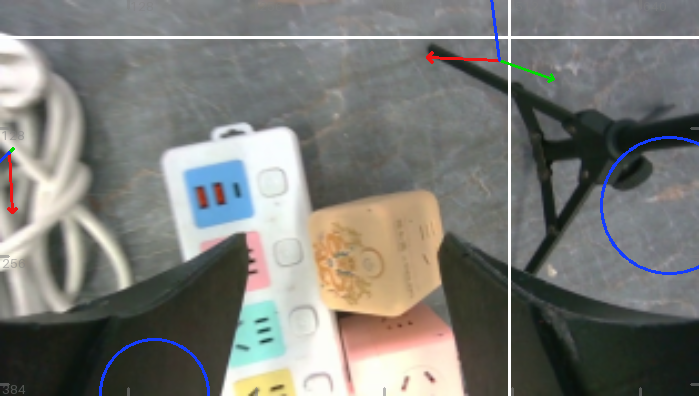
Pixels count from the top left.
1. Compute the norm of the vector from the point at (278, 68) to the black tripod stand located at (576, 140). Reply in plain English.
Straight-line distance, the point at (278, 68) to the black tripod stand located at (576, 140): 0.188 m.
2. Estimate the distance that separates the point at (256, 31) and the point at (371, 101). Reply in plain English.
Taking depth into account, the point at (256, 31) and the point at (371, 101) are 0.088 m apart.
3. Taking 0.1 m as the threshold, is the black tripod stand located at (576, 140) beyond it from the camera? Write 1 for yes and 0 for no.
1
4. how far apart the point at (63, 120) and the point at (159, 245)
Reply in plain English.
Measured in 3D, the distance from the point at (63, 120) to the point at (159, 245) is 0.090 m.
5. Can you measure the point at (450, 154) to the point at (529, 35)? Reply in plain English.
The point at (529, 35) lies at a distance from the point at (450, 154) of about 0.105 m.
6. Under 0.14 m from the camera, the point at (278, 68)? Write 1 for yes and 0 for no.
0
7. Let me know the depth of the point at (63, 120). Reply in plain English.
The point at (63, 120) has a depth from the camera of 0.204 m.
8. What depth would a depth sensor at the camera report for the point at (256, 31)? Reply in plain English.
From the viewpoint of this photo, the point at (256, 31) is 0.233 m away.
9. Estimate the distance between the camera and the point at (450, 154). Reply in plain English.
In camera coordinates, the point at (450, 154) has a depth of 0.250 m.
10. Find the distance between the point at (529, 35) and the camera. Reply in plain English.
From where the picture was taken, the point at (529, 35) is about 0.254 m away.
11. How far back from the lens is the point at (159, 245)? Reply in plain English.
The depth of the point at (159, 245) is 0.230 m.
